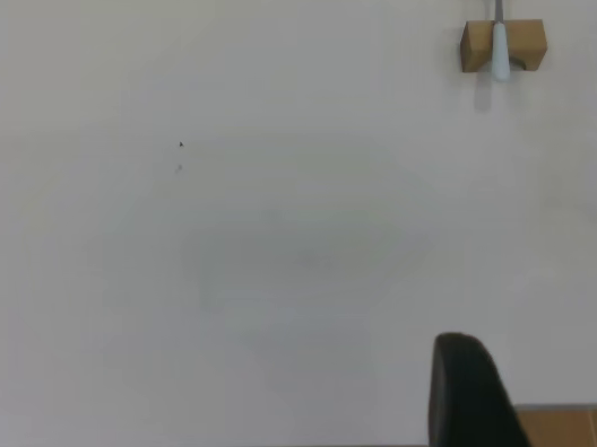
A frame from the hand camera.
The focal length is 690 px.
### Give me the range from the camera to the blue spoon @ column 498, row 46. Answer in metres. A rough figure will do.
Close to 0.55 m.

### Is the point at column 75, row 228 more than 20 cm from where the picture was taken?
yes

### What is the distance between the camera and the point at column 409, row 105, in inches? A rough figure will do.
The camera is 22 in from the point at column 409, row 105.

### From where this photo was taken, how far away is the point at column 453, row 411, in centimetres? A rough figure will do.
Around 10 cm.

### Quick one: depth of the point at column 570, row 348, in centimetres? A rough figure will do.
The depth is 48 cm.

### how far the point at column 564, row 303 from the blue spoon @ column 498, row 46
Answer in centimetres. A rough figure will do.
About 21 cm, straight-line.

